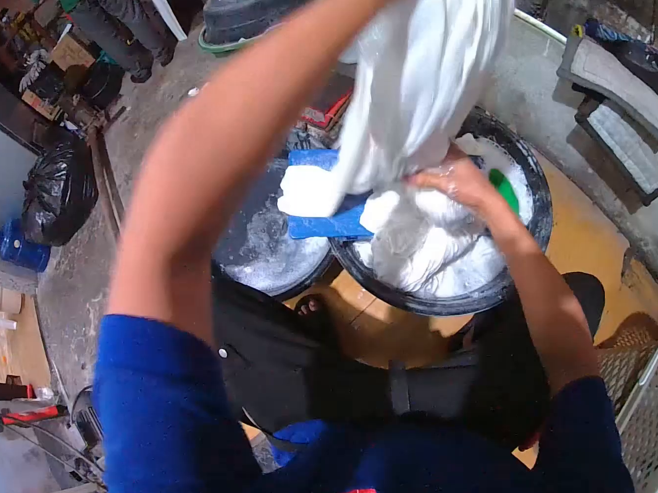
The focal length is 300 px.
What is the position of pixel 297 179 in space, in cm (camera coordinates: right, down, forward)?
(-6.7, -14.2, 63.0)

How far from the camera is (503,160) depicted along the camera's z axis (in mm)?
655

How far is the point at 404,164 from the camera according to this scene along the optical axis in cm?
32.2

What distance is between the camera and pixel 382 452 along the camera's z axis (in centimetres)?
37.0

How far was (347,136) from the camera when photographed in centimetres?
42.8

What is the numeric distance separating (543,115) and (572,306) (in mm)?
744

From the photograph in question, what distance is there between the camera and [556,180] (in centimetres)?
76.4

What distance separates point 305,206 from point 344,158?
0.17 meters

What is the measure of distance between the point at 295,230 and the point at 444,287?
35.8 centimetres

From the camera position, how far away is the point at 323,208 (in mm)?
605

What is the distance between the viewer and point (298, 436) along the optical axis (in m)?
0.41

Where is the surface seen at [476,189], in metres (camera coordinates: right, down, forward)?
(0.175, -0.068, 0.325)

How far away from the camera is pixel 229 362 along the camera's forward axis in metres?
0.42

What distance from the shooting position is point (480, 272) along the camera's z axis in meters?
0.65

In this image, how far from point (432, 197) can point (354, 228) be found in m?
0.25

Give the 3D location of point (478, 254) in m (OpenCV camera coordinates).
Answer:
(0.355, 0.021, 0.659)

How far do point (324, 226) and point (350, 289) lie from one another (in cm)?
27.8

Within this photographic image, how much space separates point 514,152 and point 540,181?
4.37 inches
